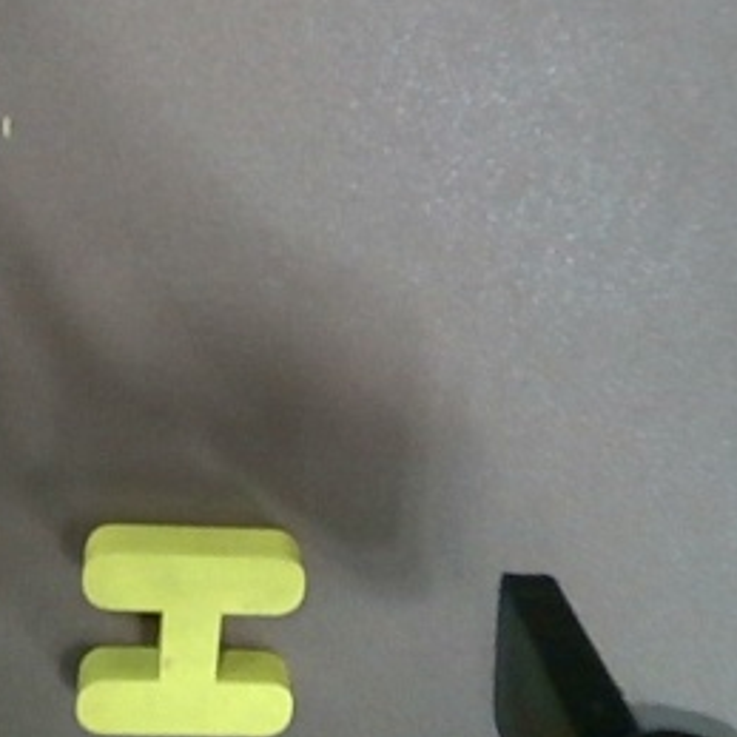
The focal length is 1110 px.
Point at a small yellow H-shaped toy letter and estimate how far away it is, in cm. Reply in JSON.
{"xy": [200, 576], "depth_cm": 15.4}
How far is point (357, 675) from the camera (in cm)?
16.9
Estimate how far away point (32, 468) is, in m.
0.158
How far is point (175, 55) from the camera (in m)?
0.147
